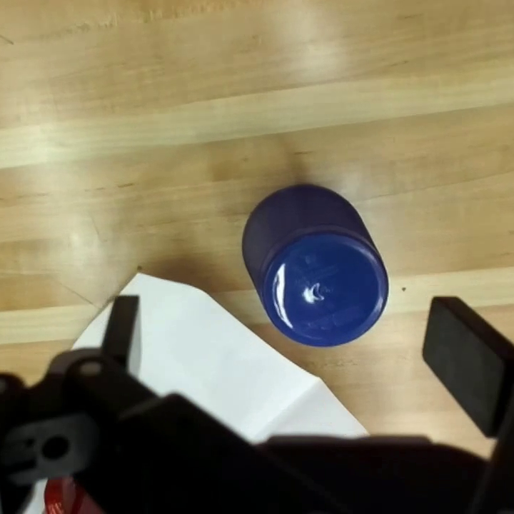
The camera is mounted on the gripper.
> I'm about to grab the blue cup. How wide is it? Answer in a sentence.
That'd be about 2.3 inches.
